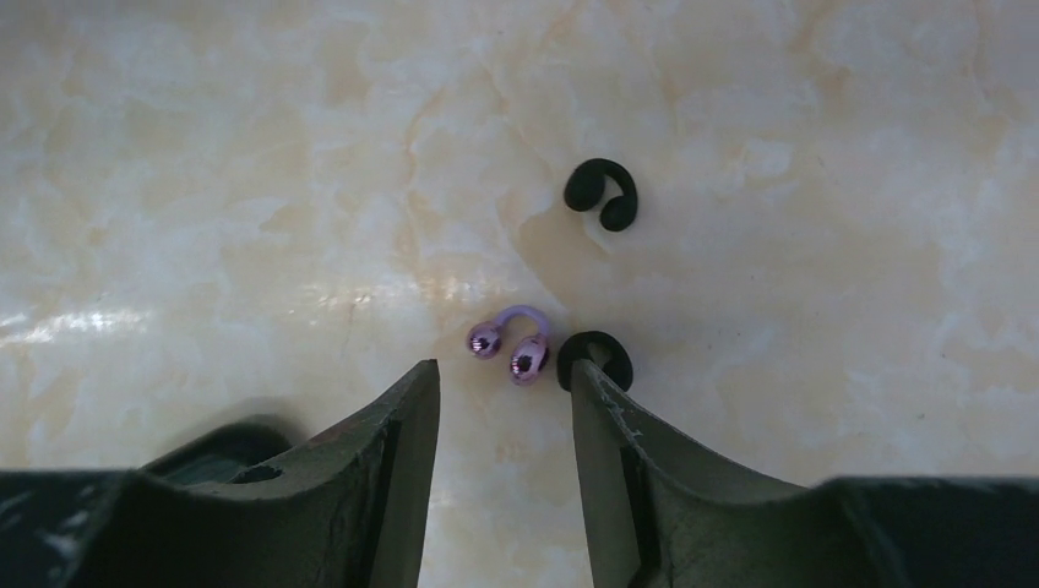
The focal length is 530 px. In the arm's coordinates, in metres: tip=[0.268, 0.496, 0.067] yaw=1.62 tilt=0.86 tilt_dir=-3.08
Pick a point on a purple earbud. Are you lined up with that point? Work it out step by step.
Purple earbud: pixel (529, 360)
Spot straight below the gripper: (508, 356)
Offset right in the picture ≈ 0.007 m
Offset up in the picture ≈ -0.001 m
Picture right, in the arm's axes = (cos(yaw), sin(yaw)) = (cos(1.62), sin(1.62)) = (-0.049, 0.999)
Picture up, in the arm's axes = (-sin(yaw), cos(yaw)) = (-0.999, -0.049)
Move = offset right * picture right + offset up * picture up = 0.007 * (-0.049, 0.999) + (-0.001) * (-0.999, -0.049) = (0.001, 0.007) m
New position = tip + move = (0.268, 0.496) + (0.001, 0.007) = (0.269, 0.503) m
Length of the move = sqrt(0.001^2 + 0.007^2) = 0.007 m
Lined up (within 0.02 m)? 0.007 < 0.02, so yes
